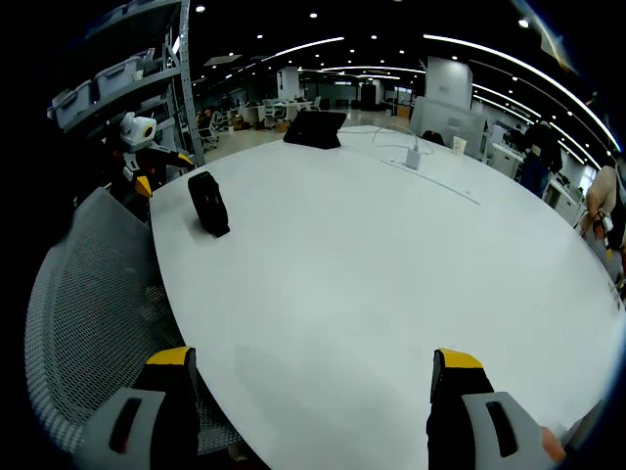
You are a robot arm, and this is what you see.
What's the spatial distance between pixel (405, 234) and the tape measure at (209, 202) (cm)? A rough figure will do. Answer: 30
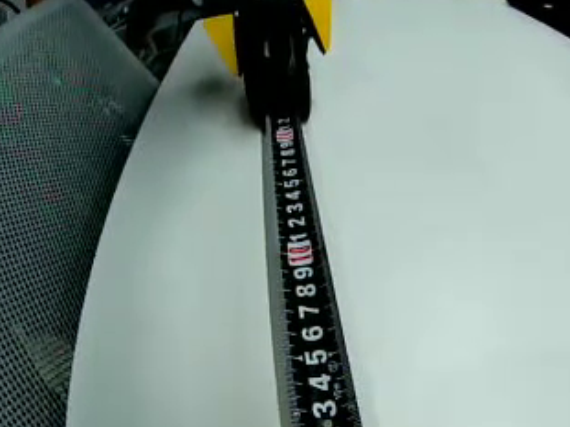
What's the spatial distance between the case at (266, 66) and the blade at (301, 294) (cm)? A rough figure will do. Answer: 17
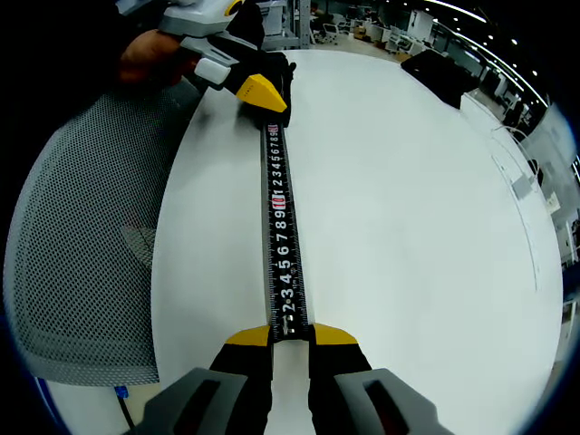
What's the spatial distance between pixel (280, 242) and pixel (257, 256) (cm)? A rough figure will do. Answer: 2
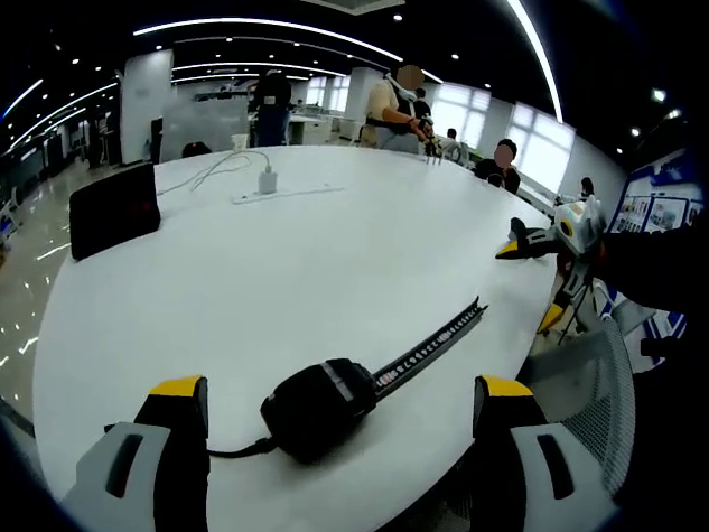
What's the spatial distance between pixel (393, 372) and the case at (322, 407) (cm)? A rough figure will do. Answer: 13
